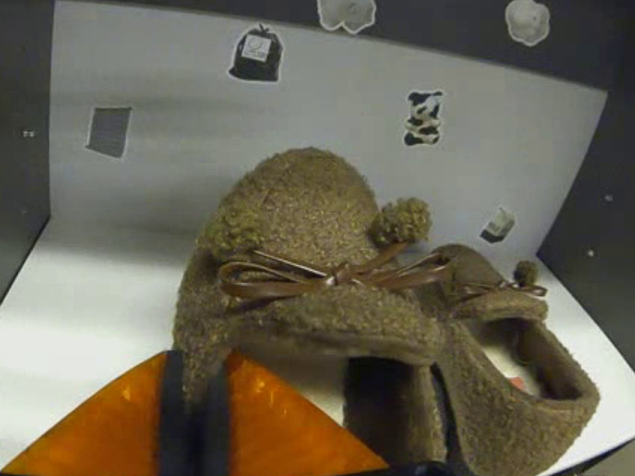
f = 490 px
How far off is pixel (448, 99) from whoever took this picture (inches)?
Answer: 15.7 inches.
How far off is pixel (33, 467) from whoever took this picture (inches)?
Answer: 2.9 inches.
How far off is pixel (123, 253) from whoever took this picture (inches)?
Answer: 14.9 inches.
How far off is pixel (17, 180) from whoever took this picture (inches)?
Answer: 11.1 inches.
How far off is pixel (11, 71) from whoever took this picture (inches)?
Answer: 8.9 inches.
How far off is pixel (569, 243) from whoever took this picture (inches)?
Answer: 18.9 inches.
distance from camera to pixel (44, 359) (inches)?
Answer: 10.3 inches.
